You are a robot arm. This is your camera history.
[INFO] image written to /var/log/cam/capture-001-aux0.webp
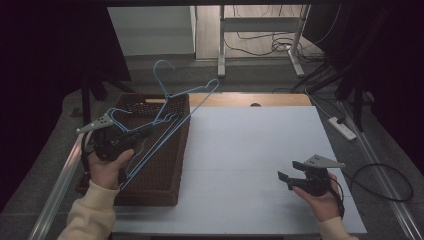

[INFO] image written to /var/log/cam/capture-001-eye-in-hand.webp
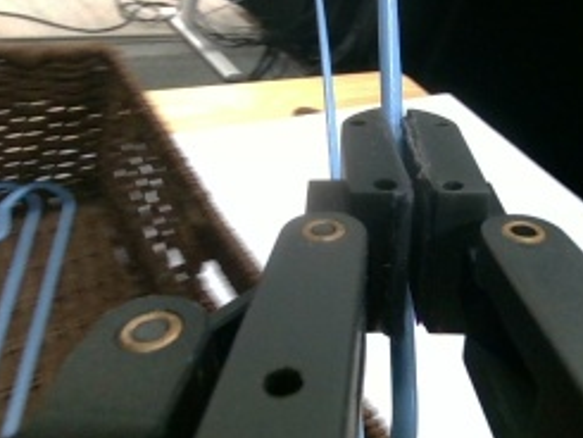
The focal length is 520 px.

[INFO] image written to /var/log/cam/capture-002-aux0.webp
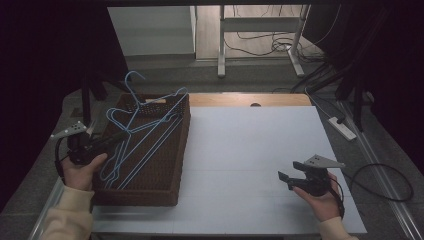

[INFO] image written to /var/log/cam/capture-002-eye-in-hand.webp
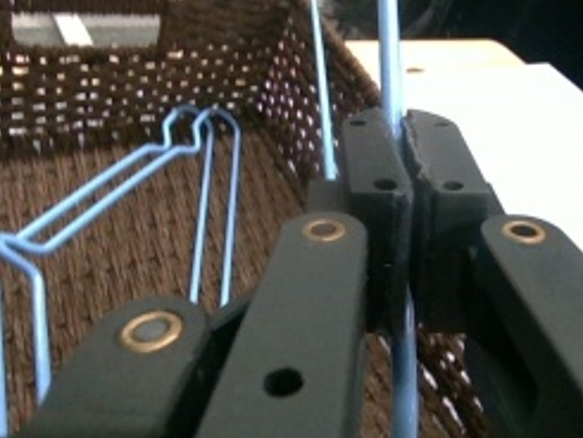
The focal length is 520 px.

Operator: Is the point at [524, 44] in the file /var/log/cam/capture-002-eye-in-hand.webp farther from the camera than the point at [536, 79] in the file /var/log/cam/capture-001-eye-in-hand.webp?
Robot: Yes
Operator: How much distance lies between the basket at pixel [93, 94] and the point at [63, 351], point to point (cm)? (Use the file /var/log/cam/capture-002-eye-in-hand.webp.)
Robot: 16.8 cm
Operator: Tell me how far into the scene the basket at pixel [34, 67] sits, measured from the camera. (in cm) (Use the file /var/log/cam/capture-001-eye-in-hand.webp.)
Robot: 32.0 cm
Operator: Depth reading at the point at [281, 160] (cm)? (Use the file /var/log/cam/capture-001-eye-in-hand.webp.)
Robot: 50.7 cm
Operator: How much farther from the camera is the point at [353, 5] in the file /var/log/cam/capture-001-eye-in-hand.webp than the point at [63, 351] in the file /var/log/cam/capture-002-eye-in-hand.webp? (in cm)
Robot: 138.6 cm
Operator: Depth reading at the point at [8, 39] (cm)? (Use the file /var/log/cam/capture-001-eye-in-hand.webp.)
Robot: 168.0 cm
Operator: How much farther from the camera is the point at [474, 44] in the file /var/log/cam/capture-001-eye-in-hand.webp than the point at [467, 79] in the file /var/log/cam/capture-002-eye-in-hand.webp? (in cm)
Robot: 74.3 cm
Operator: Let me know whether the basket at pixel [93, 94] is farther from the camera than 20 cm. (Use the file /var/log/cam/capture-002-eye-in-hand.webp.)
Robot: Yes
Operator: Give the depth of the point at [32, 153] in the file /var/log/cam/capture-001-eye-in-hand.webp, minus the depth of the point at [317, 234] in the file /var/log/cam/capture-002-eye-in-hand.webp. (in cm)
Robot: 27.8 cm
